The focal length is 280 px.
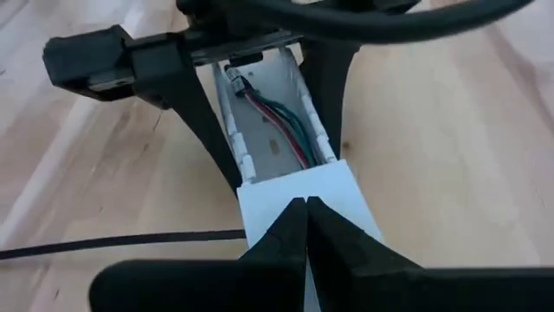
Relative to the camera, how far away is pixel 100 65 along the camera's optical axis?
121 millimetres

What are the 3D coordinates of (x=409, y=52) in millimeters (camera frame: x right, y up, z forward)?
(116, 92, 245)

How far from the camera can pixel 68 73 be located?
12.0 centimetres

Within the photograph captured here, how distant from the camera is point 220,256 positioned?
16.1 cm

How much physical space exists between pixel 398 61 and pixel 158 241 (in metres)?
0.23

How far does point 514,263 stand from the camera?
15.0 centimetres

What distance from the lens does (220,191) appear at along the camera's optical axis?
18.4cm

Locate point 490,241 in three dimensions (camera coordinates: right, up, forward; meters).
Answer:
(0.120, -0.048, 0.157)

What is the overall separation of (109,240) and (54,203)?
5.3 centimetres

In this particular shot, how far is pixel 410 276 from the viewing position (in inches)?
1.49

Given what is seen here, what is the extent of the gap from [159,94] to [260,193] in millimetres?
67

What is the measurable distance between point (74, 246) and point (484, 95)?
1.001ft

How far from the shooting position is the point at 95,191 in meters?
0.19

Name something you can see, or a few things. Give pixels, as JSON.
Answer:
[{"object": "cables", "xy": [281, 117]}]

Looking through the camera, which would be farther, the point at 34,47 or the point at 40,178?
the point at 34,47

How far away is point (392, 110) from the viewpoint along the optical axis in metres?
0.21

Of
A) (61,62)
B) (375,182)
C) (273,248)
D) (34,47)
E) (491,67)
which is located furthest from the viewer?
(34,47)

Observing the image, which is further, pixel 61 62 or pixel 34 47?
pixel 34 47
